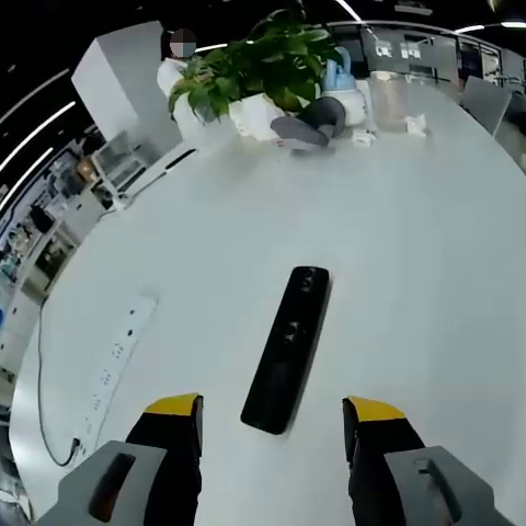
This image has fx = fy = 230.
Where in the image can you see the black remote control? column 287, row 349
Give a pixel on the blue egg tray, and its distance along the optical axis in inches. I'd need a view that shows the blue egg tray, and this one doesn't.
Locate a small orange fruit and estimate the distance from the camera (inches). I'd need a view that shows the small orange fruit, and this one doesn't.
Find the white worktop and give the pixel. column 441, row 296
